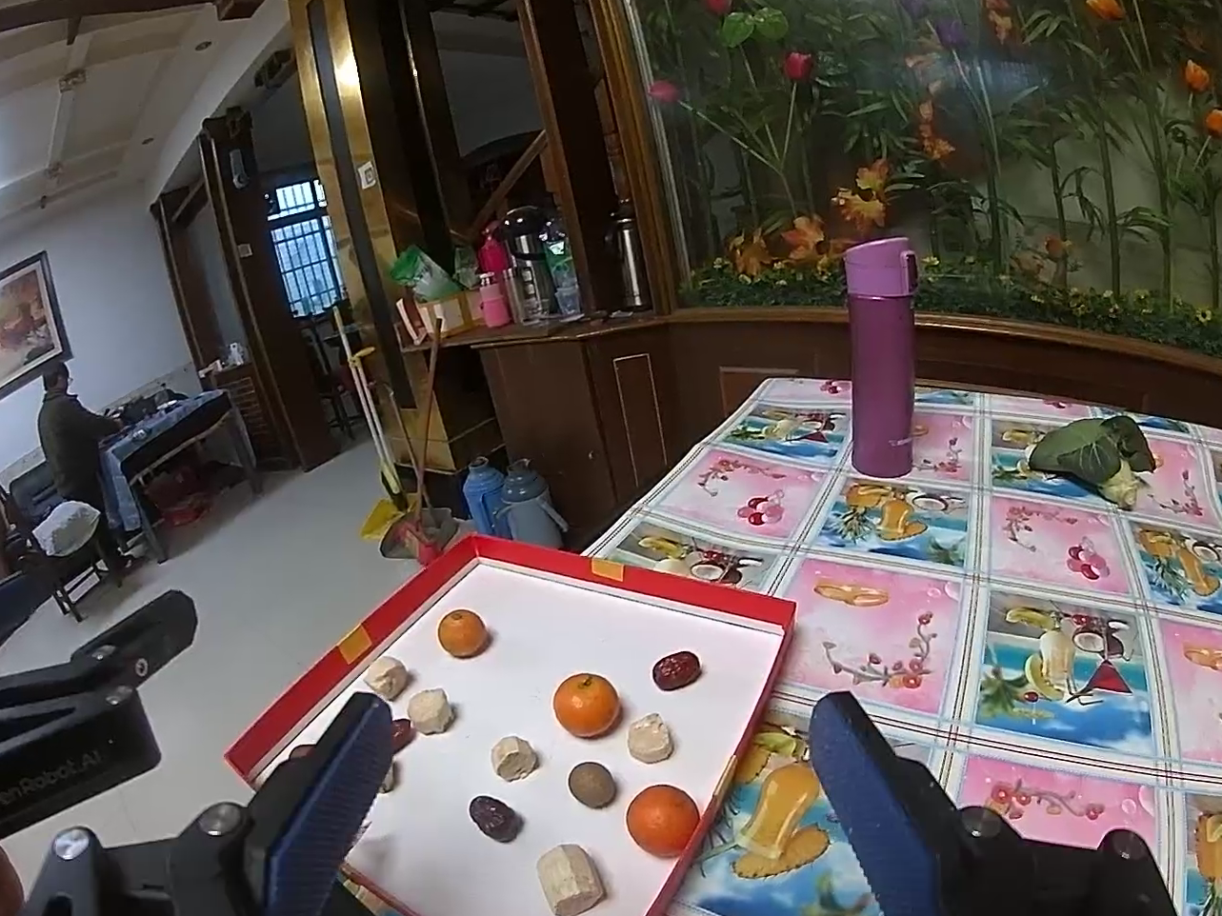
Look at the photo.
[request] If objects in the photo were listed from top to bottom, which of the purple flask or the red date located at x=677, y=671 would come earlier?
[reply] The purple flask
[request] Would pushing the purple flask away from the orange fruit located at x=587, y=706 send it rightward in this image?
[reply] Yes
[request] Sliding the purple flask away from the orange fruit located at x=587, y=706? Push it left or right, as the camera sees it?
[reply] Right
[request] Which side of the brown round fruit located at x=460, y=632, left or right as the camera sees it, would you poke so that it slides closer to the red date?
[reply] Left
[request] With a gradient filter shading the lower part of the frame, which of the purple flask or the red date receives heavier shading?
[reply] The red date
